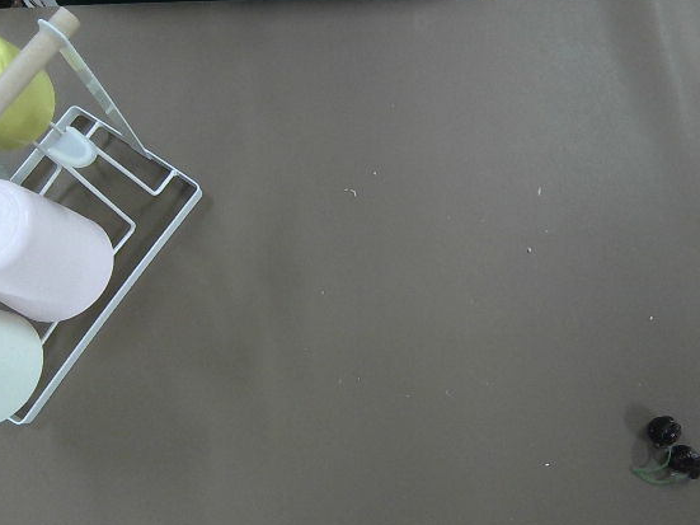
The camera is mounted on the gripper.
How far does the spot at (549, 258) lie from the point of view of this shot? A rough figure will do. Spell it out. Five hundred seven millimetres.
Roughly how much farther back than the spot at (487, 395) is the spot at (571, 9)? A rough figure will do. Spell it out. Ninety-three millimetres.
Find the distance between the spot at (487, 395) and the spot at (571, 9). A rough figure will do. Spell it out. Three hundred seventy-seven millimetres.
Could you check if the spot at (151, 474) is closer to the camera than 1000 millimetres? True or false? True.
depth from camera for the spot at (404, 282)
A rough figure will do. Spell it out. Four hundred ninety-three millimetres.
